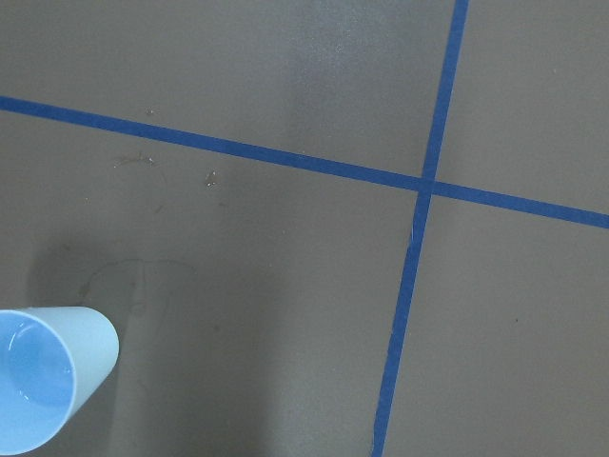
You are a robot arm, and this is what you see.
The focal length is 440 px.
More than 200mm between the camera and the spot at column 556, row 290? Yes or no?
Yes.
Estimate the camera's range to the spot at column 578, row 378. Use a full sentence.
The distance between the lens and the spot at column 578, row 378 is 317mm.
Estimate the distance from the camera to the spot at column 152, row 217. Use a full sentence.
As far as I can tell, the spot at column 152, row 217 is 316mm from the camera.
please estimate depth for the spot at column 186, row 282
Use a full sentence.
The depth of the spot at column 186, row 282 is 315mm.
